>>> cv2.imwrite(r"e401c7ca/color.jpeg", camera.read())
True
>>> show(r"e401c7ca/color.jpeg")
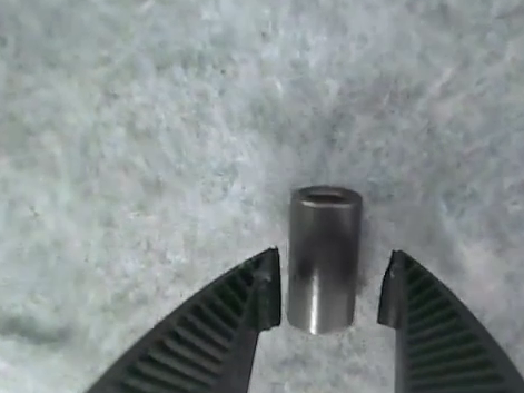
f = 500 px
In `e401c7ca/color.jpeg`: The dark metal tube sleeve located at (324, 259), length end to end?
4 cm

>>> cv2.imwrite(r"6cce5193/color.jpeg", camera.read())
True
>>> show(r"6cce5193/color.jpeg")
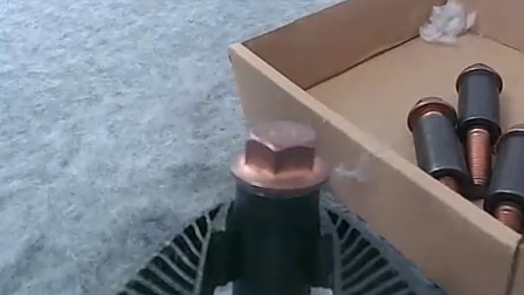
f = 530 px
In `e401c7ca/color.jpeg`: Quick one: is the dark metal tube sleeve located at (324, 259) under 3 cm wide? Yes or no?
Yes

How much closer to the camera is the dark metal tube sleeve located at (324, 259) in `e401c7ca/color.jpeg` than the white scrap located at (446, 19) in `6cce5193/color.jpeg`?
18 cm

